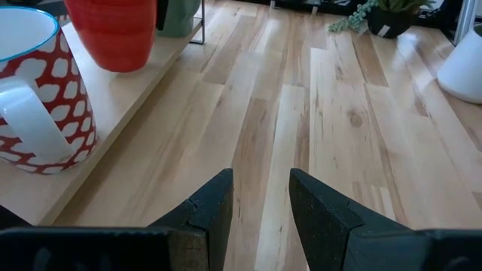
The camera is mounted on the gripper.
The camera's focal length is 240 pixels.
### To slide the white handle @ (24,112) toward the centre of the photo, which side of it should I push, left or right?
Left

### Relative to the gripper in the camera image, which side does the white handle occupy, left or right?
Left

